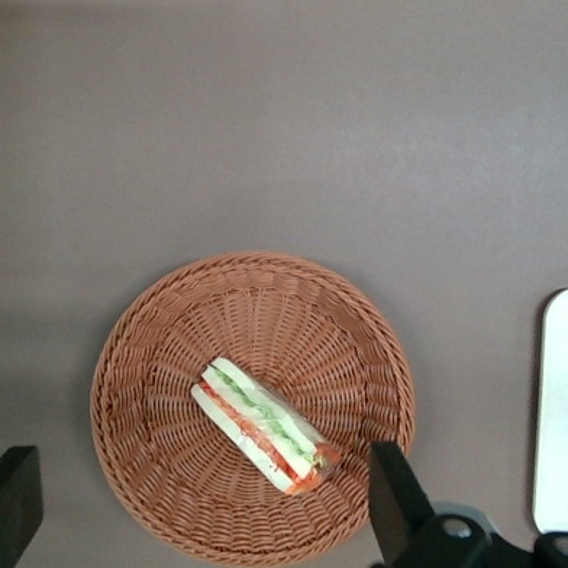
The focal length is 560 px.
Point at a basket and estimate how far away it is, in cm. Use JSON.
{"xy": [157, 344], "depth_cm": 54.2}
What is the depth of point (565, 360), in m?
0.56
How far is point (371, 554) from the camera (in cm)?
57.8
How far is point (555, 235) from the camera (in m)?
0.56
